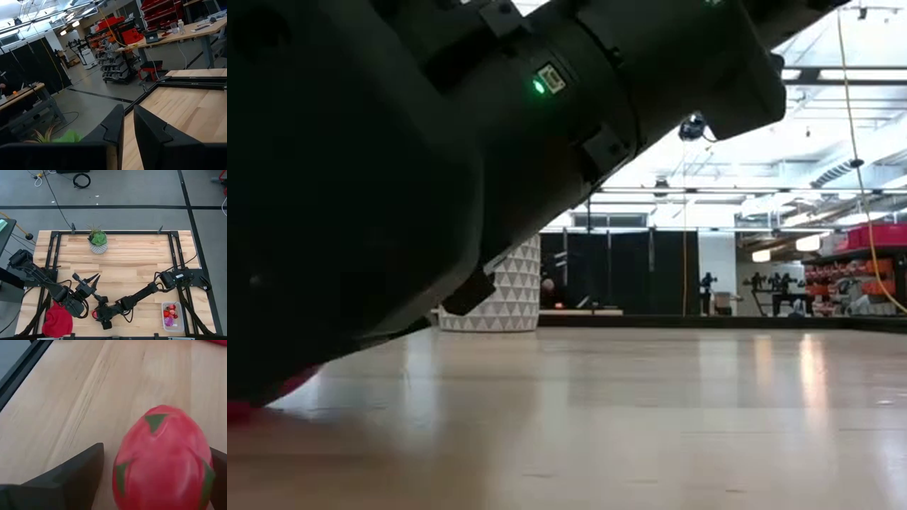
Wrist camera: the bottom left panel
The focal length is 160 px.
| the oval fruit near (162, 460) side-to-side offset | right: 0.1 cm |
